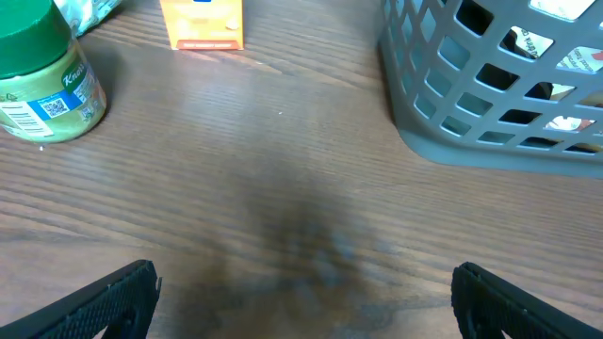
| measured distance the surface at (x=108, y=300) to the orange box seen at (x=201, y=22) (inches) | 10 |
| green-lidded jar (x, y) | (x=42, y=80) |
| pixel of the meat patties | can't see any meat patties |
